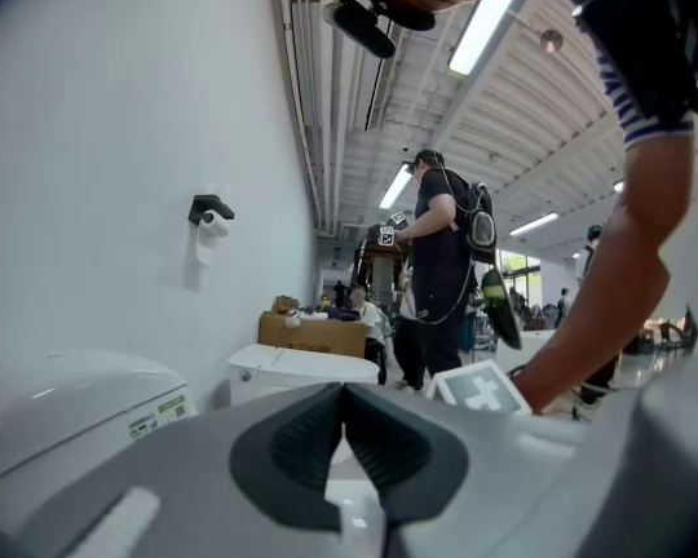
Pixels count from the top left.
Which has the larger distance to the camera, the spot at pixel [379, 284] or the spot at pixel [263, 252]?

The spot at pixel [379, 284], it's more distant.

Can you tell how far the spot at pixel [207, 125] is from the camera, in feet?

It's roughly 1.8 feet from the lens.

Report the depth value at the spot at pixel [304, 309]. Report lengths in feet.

Somewhere near 5.5 feet.

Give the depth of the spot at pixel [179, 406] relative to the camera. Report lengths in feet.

Estimated at 0.7 feet.

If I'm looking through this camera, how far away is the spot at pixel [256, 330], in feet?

It's about 4.4 feet away.

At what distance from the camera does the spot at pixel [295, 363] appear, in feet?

2.7 feet or so.

